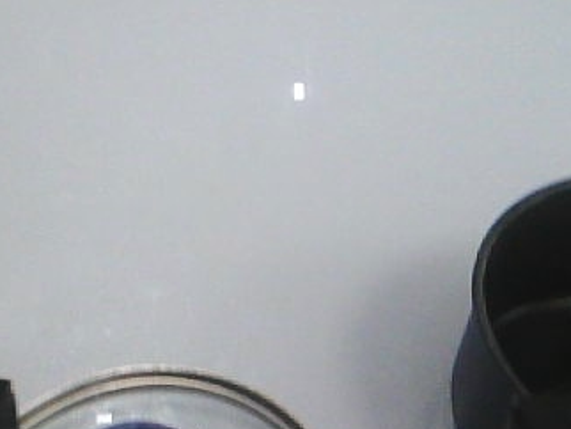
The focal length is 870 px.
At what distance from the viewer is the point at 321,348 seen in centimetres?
42.6

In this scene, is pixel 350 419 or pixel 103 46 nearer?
pixel 350 419

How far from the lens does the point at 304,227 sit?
19.15 inches

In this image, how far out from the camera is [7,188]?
0.498 metres

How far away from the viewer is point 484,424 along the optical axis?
346 millimetres

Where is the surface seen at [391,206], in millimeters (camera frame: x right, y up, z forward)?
(61, 5, 501)

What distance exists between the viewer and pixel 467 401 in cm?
36.0

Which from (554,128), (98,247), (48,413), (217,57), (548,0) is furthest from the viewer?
(548,0)

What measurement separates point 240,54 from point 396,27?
0.119 meters

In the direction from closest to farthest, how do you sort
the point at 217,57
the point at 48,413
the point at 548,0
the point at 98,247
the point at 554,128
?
the point at 48,413 < the point at 98,247 < the point at 554,128 < the point at 217,57 < the point at 548,0

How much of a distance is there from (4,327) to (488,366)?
9.36 inches

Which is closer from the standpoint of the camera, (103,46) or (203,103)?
(203,103)

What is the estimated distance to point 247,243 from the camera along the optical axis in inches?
18.73

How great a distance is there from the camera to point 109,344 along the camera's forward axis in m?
0.422

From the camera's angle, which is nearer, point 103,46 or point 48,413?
point 48,413

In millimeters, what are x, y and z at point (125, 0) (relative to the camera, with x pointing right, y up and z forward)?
(-118, 157, 645)

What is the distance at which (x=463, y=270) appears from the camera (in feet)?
1.532

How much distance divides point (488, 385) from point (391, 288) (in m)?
0.131

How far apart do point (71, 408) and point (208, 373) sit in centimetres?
6.4

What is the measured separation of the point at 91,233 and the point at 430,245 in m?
0.186

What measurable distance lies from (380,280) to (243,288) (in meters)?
0.072

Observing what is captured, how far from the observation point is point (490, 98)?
58.1 centimetres

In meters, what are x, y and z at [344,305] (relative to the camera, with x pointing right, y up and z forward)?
(0.031, -0.047, 0.446)
